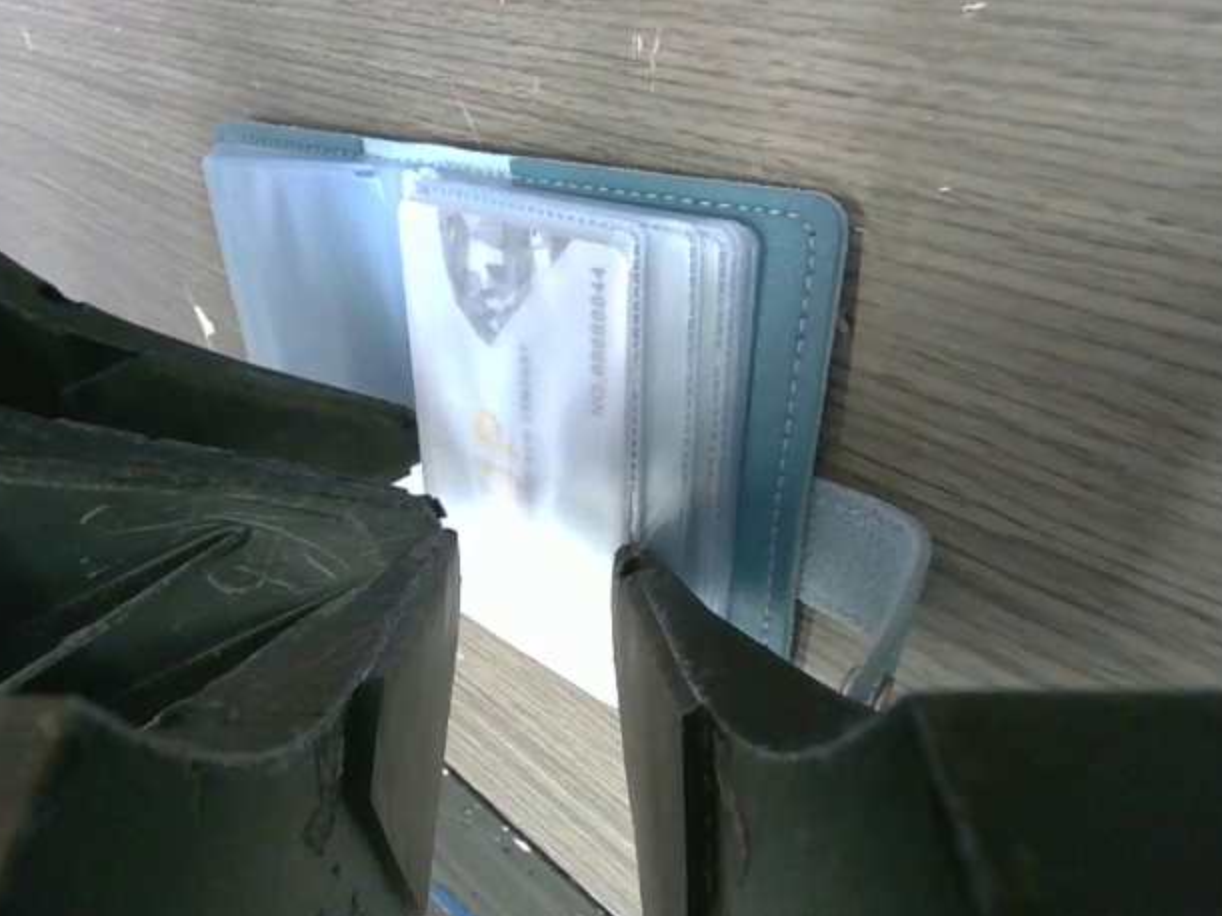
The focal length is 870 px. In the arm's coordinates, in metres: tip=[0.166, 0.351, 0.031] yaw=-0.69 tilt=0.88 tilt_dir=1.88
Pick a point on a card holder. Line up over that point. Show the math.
Card holder: pixel (733, 325)
Spot straight below the gripper: (581, 534)
Gap right in the image ≈ 0.026 m
Gap up in the image ≈ 0.045 m
Image right, in the arm's axes = (cos(yaw), sin(yaw)) = (cos(-0.69), sin(-0.69)) = (0.771, -0.637)
Image up, in the arm's axes = (-sin(yaw), cos(yaw)) = (0.637, 0.771)
Move = gap right × image right + gap up × image up = 0.026 × (0.771, -0.637) + 0.045 × (0.637, 0.771) = (0.049, 0.018) m
New position = tip + move = (0.166, 0.351) + (0.049, 0.018) = (0.215, 0.369) m
Distance to move = √(0.049² + 0.018²) = 0.052 m
Lined up before moving (within 0.02 m)? 0.052 ≥ 0.02, so no
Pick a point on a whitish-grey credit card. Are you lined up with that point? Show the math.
Whitish-grey credit card: pixel (521, 273)
Spot straight below the gripper: (581, 534)
Gap right in the image ≈ -0.010 m
Gap up in the image ≈ 0.047 m
Image right, in the arm's axes = (cos(yaw), sin(yaw)) = (cos(-0.69), sin(-0.69)) = (0.771, -0.637)
Image up, in the arm's axes = (-sin(yaw), cos(yaw)) = (0.637, 0.771)
Move = gap right × image right + gap up × image up = -0.010 × (0.771, -0.637) + 0.047 × (0.637, 0.771) = (0.022, 0.043) m
New position = tip + move = (0.166, 0.351) + (0.022, 0.043) = (0.188, 0.394) m
Distance to move = √(0.022² + 0.043²) = 0.048 m
Lined up (within 0.02 m)? 0.048 ≥ 0.02, so no
